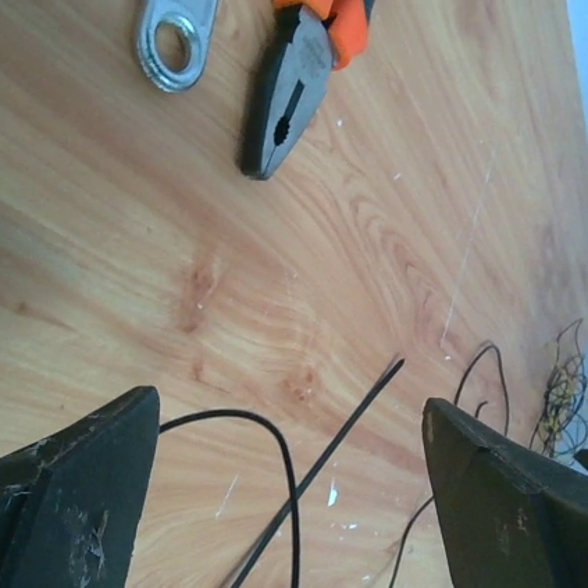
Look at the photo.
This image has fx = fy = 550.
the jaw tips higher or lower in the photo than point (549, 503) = higher
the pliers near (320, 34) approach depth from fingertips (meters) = 0.152
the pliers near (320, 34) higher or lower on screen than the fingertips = higher
